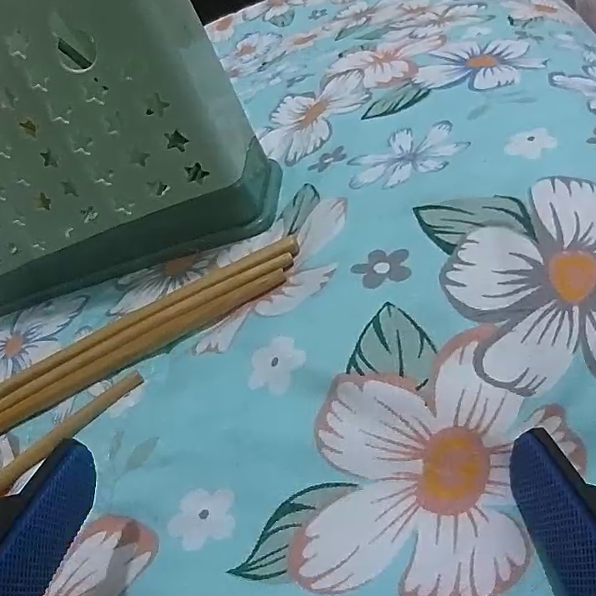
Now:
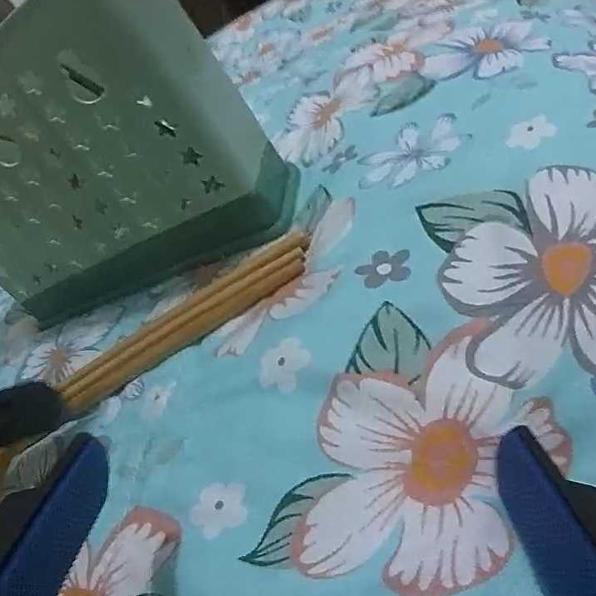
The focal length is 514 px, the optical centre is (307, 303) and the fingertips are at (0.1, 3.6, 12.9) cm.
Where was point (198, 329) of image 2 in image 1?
[181, 324]
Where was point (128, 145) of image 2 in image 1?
[110, 122]
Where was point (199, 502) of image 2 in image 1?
[180, 510]
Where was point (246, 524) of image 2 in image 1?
[234, 535]
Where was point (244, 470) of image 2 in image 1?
[232, 476]
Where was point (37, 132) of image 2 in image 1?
[15, 101]
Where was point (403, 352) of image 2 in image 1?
[407, 354]
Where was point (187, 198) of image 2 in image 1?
[167, 185]
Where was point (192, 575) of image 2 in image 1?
[171, 590]
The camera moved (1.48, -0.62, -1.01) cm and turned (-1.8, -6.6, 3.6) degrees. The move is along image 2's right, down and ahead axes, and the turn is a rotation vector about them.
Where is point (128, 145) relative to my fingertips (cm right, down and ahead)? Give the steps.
Same point in image 1: (110, 122)
Lens distortion: too large to triangulate
Estimated depth ≈ 19.1 cm
Right of the camera ≈ -7.2 cm
Down from the camera ≈ -6.4 cm
Offset = (right, down, depth) - fingertips = (-7.2, -6.4, 19.1) - (0.1, 3.6, 12.9) = (-7.3, -10.0, 6.2) cm
Between the fingers? no
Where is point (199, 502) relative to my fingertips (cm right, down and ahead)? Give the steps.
Same point in image 1: (180, 510)
Lens distortion: significant, but it mostly cancels in the depth
Without the rotation = (180, 510) rotated by (1.8, 6.6, -3.6) degrees = (255, 493)
Parallax in x = 255 - 199 = 56 px
Pixels from centre = 255 - 307 = -52 px
Depth = (focal length × move right - pixels from centre × move ahead) / parallax = (514 × 1.48 - (-52) × (-1.01)) / 56 = (760.72 - 52.52) / 56 = 708.2 / 56 = 12.6 cm
Right of the camera ≈ -2.8 cm
Down from the camera ≈ 5.2 cm
Offset = (right, down, depth) - fingertips = (-2.8, 5.2, 12.6) - (0.1, 3.6, 12.9) = (-2.9, 1.6, -0.3) cm
Between the fingers? maybe
